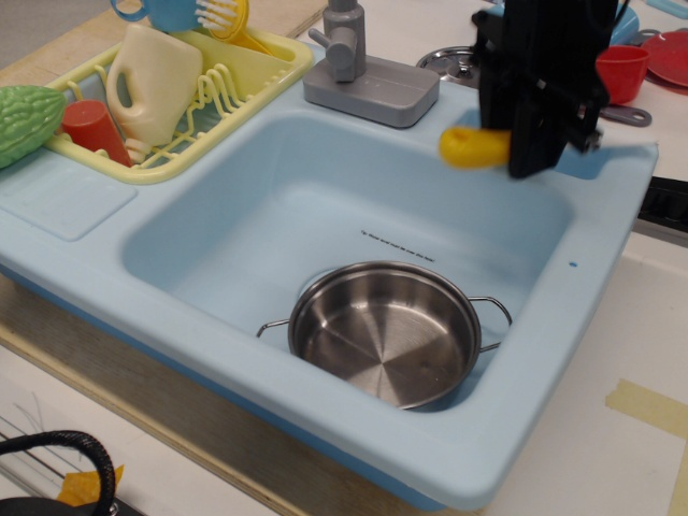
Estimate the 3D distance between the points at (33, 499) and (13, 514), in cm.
0.9
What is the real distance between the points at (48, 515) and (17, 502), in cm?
1.5
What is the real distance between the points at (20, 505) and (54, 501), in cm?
1.3
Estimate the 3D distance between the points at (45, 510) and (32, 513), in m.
0.005
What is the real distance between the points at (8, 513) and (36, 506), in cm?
1.1
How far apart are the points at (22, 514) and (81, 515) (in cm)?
2.4
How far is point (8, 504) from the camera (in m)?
0.265
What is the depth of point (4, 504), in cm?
26.5
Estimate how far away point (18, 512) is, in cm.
26.3
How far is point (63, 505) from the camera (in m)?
0.265
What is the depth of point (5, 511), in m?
0.263
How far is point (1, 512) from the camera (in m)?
0.263
